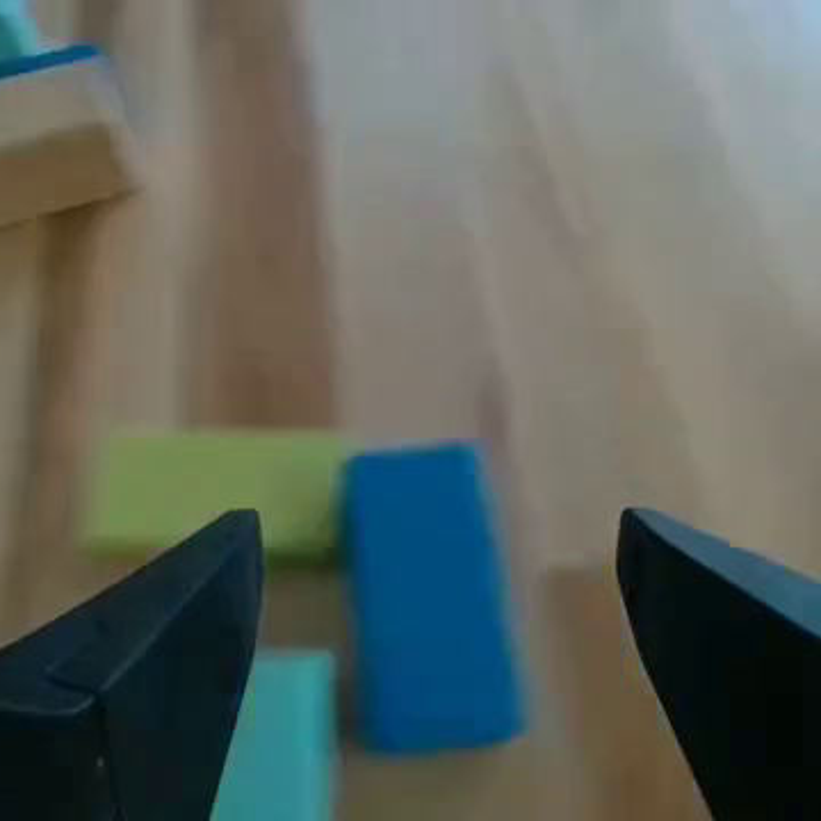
(1) Assuming identical actual sizes, which would cover more pixels: the blue block at pixel (439, 687) or the tan block at pixel (7, 147)? Answer in JSON.
Solution: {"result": "the blue block"}
(2) Suppose the blue block at pixel (439, 687) and the tan block at pixel (7, 147) were aligned directly in front of the lens, one behind the other. Which would be hidden, the blue block at pixel (439, 687) or the tan block at pixel (7, 147)? Answer in JSON.
Solution: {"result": "the tan block"}
(3) If the tan block at pixel (7, 147) were pushed sideways toward the image's nearest edge, would it go right or left? Answer in JSON.
Solution: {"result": "left"}
(4) If you flipped this picture across its vertical axis, on which side of the tan block at pixel (7, 147) would the green block at pixel (179, 477) be: left or right? Answer in JSON.
Solution: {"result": "left"}
(5) If the blue block at pixel (439, 687) were nudged slightly to the left in the image, would the gap between it and the green block at pixel (179, 477) in the photo shrink? Answer in JSON.
Solution: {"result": "yes"}
